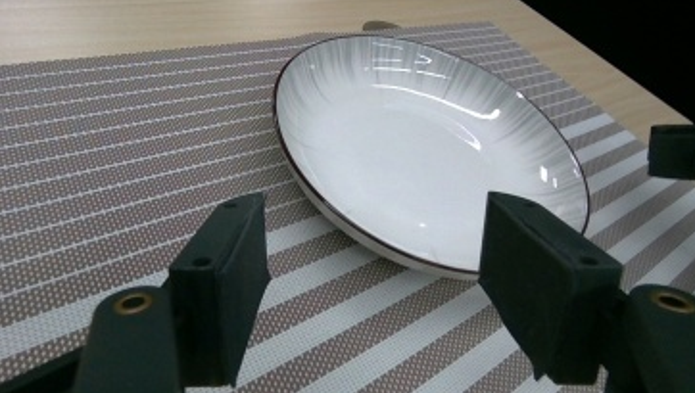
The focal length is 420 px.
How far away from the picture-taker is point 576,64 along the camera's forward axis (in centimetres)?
42.8

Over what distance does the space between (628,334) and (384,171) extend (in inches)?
7.21

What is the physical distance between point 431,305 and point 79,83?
0.722 ft

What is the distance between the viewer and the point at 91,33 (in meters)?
0.255

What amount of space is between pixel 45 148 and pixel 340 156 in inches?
5.73

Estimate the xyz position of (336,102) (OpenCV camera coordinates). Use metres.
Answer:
(-0.007, -0.059, 0.260)

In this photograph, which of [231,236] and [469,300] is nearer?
[231,236]

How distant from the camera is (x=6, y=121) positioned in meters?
0.196

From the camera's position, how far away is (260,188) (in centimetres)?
21.1

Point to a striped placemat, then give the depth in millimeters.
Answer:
(79, 148), 197 millimeters

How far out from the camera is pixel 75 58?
0.775ft

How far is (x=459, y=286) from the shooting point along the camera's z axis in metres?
0.207

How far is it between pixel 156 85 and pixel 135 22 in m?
0.069

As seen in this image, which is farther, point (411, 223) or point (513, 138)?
point (513, 138)

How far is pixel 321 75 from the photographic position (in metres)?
0.255

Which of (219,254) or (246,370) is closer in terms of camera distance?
(219,254)

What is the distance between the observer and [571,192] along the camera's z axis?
23.2 centimetres

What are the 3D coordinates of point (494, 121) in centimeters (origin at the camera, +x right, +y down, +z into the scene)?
(9.9, -5.0, 28.1)
